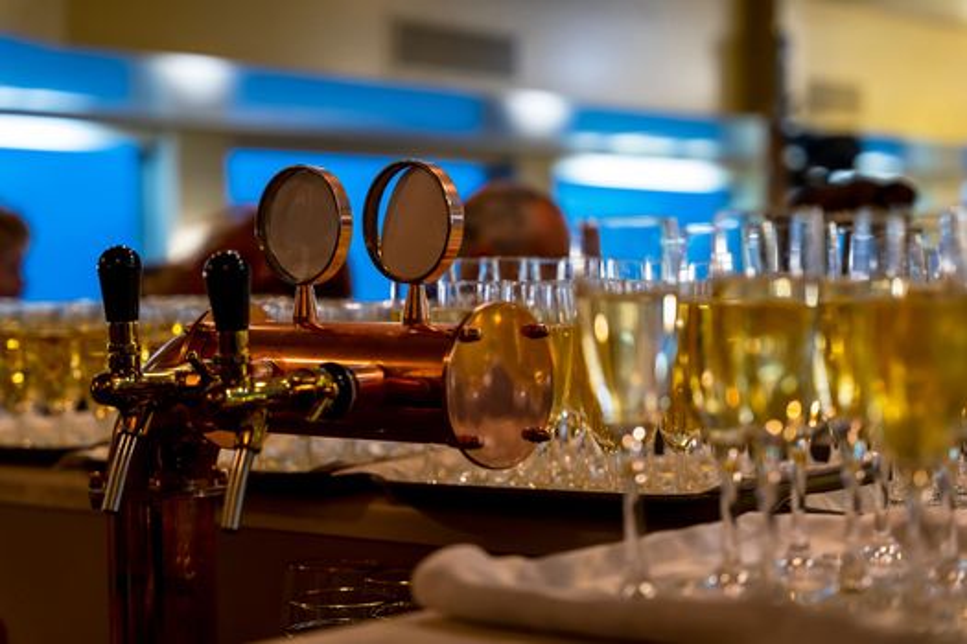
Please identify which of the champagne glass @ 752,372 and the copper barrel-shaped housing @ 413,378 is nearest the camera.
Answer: the champagne glass
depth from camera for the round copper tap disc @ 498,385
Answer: approximately 2.17 m
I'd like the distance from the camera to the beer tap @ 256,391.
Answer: approximately 2.01 m
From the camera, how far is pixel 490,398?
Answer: approximately 2.17 m
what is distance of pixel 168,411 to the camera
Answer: approximately 2.08 m
